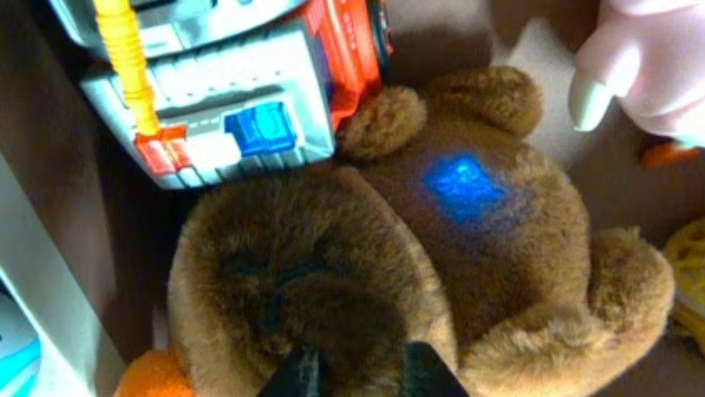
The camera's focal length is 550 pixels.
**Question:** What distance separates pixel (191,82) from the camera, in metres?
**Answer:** 0.094 m.

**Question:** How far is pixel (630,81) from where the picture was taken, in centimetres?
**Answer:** 12.7 cm.

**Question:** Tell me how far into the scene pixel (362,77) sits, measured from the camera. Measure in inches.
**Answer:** 4.7 in.

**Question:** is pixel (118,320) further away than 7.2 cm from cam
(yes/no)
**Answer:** Yes.

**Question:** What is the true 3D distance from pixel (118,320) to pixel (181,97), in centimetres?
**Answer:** 5.1 cm.

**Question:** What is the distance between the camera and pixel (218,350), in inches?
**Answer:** 4.0 in.

